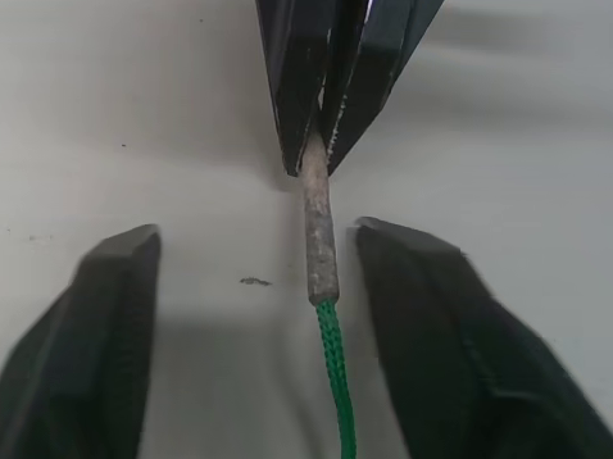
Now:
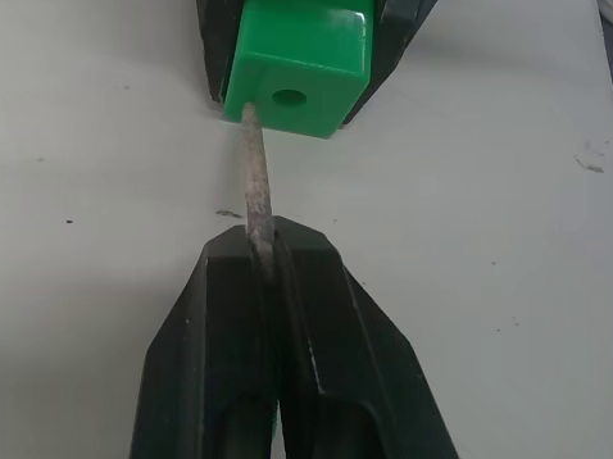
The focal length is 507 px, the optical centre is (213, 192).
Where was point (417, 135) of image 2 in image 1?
[454, 191]
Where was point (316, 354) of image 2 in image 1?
on the gripper
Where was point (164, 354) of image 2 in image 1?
on the gripper
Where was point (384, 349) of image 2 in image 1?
on the gripper
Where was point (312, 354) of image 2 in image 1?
on the gripper
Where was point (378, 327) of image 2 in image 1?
on the gripper
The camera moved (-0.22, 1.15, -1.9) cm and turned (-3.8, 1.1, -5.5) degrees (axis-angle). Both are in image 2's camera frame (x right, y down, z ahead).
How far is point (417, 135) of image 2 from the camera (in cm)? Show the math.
Same point in image 1: (454, 191)
Lens distortion: small
With the camera's turn undone = (454, 191) rotated by (3.8, -1.1, 5.5) degrees = (443, 180)
Shift in y = 180 − 135 = 45 px
Pixels from centre = 180 − 192 = -12 px
Depth = (focal length × move down − pixels from centre × move ahead) ÷ shift = (507 × 1.15 − (-12) × (-1.9)) ÷ 45 = (583.05 − 22.8) ÷ 45 = 560.25 ÷ 45 = 12.4 cm
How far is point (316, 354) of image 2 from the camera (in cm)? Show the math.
Same point in image 1: it moves with the camera, so can't triangulate
Depth by eye ≈ 6.1 cm
